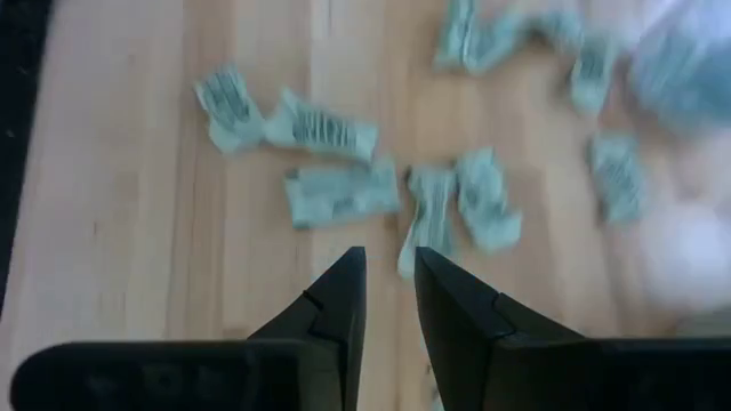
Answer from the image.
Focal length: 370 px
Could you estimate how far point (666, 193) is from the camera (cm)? 22.3 cm
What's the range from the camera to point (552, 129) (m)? 0.223 m
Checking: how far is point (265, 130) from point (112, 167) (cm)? 7.9 cm
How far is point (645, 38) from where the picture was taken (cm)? 23.1 cm
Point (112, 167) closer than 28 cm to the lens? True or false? True
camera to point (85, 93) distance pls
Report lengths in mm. 194 mm
